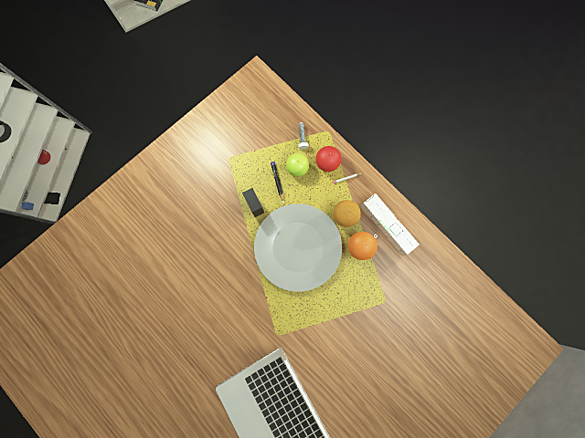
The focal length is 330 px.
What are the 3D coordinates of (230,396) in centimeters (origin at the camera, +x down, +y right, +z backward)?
(47.5, -16.5, -87.0)

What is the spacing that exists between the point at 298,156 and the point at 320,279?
0.36 metres

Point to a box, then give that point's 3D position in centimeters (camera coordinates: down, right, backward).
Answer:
(253, 203), at (-4.4, -10.7, -89.7)

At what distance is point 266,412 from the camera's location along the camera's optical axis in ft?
2.83

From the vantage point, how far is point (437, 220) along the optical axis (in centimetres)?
178.8

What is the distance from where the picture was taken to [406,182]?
1825mm

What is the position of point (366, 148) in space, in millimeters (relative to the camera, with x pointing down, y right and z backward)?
(-405, 426, -1859)

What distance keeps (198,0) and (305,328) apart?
82.57 inches

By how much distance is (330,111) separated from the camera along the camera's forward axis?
1897 millimetres

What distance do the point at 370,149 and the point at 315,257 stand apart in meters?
1.11

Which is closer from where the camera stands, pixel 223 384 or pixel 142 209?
pixel 223 384

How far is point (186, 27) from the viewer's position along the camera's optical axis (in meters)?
1.99

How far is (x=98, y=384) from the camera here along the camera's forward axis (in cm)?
88.3

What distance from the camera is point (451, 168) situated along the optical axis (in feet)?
6.04

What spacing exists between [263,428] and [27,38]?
2.50m

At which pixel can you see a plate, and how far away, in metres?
(298,247), 0.950 metres

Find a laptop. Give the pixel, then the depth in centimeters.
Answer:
(270,401), 86.7 centimeters

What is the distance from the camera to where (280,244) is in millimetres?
952

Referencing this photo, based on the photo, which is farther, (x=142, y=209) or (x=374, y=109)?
(x=374, y=109)

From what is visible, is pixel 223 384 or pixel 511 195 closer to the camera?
pixel 223 384
